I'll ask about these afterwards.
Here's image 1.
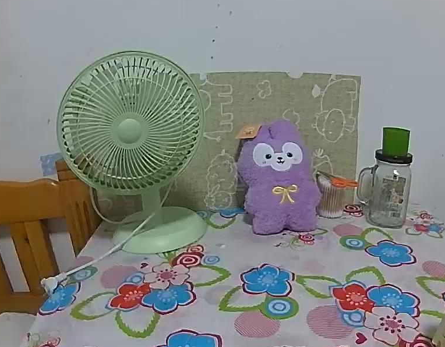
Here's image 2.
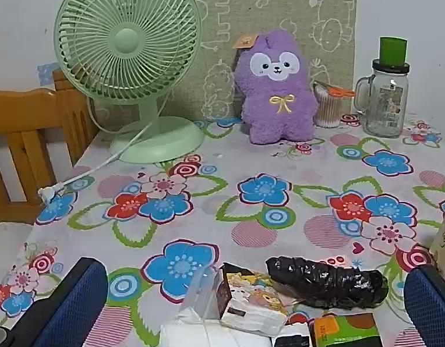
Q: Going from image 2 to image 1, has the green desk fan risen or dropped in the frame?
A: dropped
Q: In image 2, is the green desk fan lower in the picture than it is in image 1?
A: no
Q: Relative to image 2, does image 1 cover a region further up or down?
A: up
